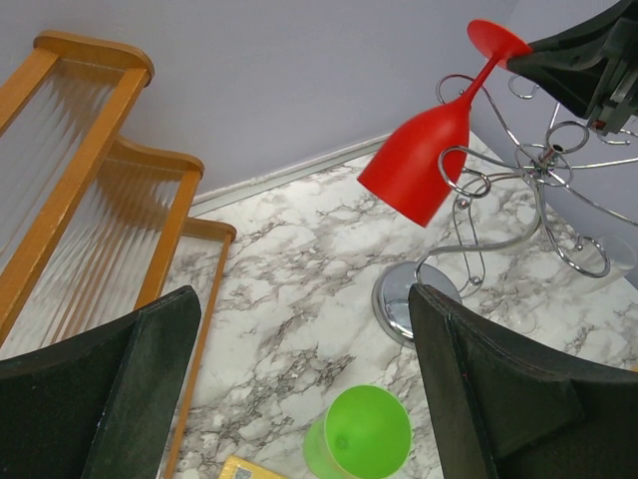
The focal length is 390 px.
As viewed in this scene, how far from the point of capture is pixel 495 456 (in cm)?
7.9

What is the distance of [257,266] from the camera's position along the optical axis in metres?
0.62

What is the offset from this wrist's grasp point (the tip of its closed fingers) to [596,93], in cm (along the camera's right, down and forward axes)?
(19.5, -12.2, 11.6)

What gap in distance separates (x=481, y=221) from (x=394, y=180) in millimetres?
482

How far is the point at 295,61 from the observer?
57.0 cm

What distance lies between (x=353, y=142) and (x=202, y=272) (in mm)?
413

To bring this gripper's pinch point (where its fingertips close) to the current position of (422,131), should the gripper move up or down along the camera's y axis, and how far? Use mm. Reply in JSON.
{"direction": "up", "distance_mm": 117}

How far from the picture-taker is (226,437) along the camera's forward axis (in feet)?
1.58

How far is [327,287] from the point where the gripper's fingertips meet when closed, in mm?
473

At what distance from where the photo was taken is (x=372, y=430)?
0.39m

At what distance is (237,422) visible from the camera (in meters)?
0.49

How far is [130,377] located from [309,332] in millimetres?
490

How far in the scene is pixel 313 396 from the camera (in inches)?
20.71

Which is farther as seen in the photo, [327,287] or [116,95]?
[327,287]

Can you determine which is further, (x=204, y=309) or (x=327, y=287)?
(x=327, y=287)

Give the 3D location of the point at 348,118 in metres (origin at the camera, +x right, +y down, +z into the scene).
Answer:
(0.049, -0.240, 0.743)

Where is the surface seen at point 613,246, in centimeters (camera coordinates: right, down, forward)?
(57.1, 0.4, 75.9)

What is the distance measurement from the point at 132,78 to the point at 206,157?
0.25 m

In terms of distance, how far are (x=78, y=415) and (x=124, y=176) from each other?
19.92 inches

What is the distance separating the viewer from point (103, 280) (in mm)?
560

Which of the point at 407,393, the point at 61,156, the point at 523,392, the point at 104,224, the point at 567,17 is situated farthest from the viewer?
the point at 567,17

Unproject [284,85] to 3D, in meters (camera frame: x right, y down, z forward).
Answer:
(-0.058, -0.243, 0.594)

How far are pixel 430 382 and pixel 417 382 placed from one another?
475mm

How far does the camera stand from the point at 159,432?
111 mm

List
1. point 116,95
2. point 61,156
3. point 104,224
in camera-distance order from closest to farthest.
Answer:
point 116,95
point 61,156
point 104,224

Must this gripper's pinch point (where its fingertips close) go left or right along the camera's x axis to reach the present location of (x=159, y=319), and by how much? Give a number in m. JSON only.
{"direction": "left", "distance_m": 0.040}

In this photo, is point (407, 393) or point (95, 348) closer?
point (95, 348)
